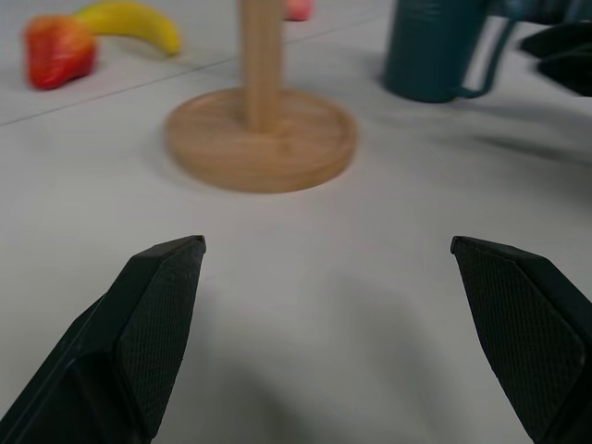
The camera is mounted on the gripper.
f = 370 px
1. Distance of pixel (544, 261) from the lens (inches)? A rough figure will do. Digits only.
3
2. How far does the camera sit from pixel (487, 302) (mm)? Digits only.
84
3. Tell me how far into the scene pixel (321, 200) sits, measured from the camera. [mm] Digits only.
205
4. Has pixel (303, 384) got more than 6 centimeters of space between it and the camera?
Yes.
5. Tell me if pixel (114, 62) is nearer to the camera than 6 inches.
No.
